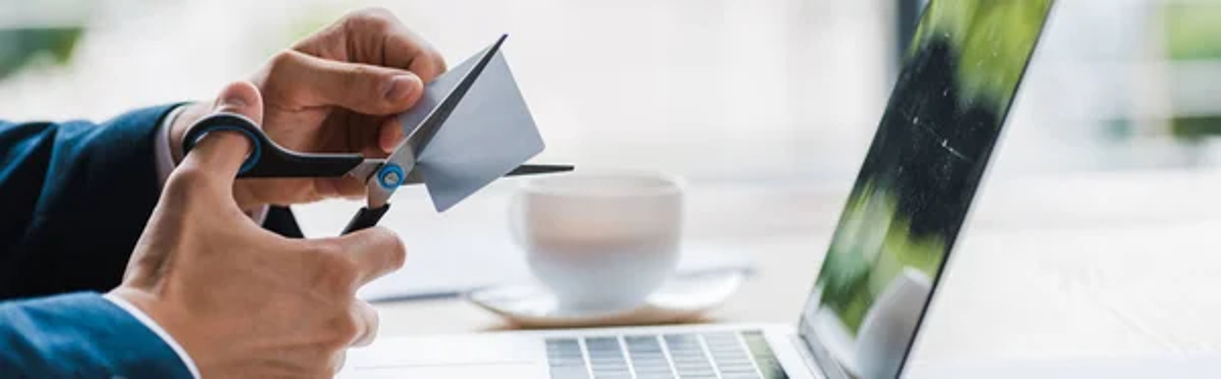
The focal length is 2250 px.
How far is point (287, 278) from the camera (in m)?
1.02
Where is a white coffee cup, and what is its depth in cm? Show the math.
Position in the image: (599, 235)
Edge pixels: (513, 233), (680, 239)
Apparent span = √((680 − 513)² + (239 − 233)²) = 167 px
Physical span ≈ 9.5 cm
Distance from the camera = focal length × physical span ÷ apparent span = 2250 × 9.5 ÷ 167 = 128.0 cm
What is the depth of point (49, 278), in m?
1.25
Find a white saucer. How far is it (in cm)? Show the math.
Position in the image: (648, 312)
Edge pixels: (467, 298), (735, 290)
Apparent span = √((735 − 467)² + (298 − 290)²) = 268 px
Physical span ≈ 15.6 cm
Distance from the camera = focal length × physical span ÷ apparent span = 2250 × 15.6 ÷ 268 = 131.0 cm
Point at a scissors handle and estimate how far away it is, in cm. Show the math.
Position in the image: (269, 151)
Edge pixels: (188, 129), (351, 170)
Apparent span = √((351 − 188)² + (170 − 129)²) = 168 px
Physical span ≈ 7.9 cm
Distance from the camera = focal length × physical span ÷ apparent span = 2250 × 7.9 ÷ 168 = 105.8 cm
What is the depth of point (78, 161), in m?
1.26
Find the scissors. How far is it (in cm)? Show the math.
Position in the image: (351, 164)
Edge pixels: (188, 151), (570, 168)
Apparent span = √((570 − 188)² + (168 − 151)²) = 382 px
Physical span ≈ 18.4 cm
Distance from the camera = focal length × physical span ÷ apparent span = 2250 × 18.4 ÷ 382 = 108.4 cm
